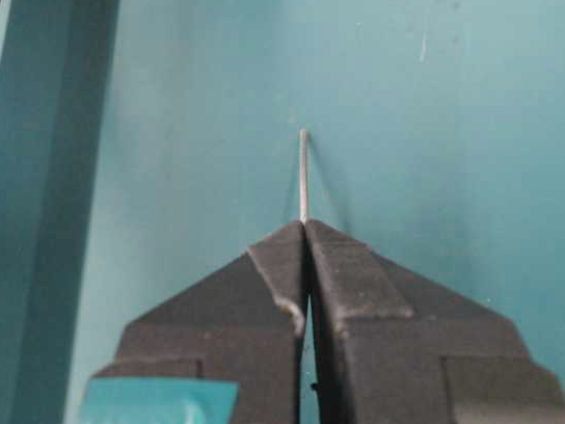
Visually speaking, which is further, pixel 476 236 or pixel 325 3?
pixel 325 3

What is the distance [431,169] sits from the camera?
0.197m

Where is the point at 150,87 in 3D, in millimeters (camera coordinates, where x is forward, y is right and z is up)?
(204, -40, 37)

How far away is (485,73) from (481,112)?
1.3 cm

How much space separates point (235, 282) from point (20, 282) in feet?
0.352

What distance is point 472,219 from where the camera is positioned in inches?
7.57

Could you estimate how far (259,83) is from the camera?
0.672 ft

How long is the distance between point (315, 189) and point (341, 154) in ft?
0.044

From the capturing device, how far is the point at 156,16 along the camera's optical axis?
212 mm

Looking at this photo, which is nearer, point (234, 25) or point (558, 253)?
point (558, 253)

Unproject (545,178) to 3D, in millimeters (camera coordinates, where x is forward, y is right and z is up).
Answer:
(196, 77, 10)

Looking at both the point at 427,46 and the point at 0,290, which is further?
the point at 427,46

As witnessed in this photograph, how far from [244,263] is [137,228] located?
8.6 centimetres

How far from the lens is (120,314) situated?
0.602ft

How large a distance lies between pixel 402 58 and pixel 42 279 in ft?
0.407

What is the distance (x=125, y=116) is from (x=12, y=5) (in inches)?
2.11

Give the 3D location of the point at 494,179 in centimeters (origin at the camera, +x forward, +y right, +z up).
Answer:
(19.6, 6.2, 1.0)

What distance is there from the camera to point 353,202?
0.636ft

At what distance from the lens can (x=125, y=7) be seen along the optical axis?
212mm

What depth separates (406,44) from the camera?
209 millimetres

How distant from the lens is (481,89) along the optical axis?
204 millimetres
